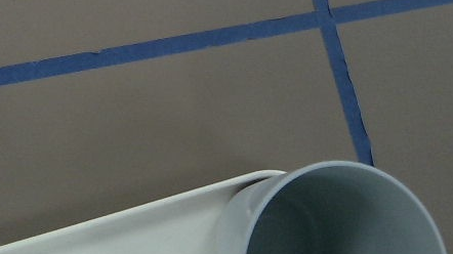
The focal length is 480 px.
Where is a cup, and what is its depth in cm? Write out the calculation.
Pixel: (326, 230)
Edge pixels: (217, 230), (438, 230)
Size in the image = 438 − 217 = 221 px
True size ≈ 9.9 cm
Depth = focal length × true size ÷ size in the image = 480 × 9.9 ÷ 221 = 21.5 cm
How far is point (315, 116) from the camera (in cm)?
26.5
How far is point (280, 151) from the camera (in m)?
0.259
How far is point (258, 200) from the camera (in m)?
0.181
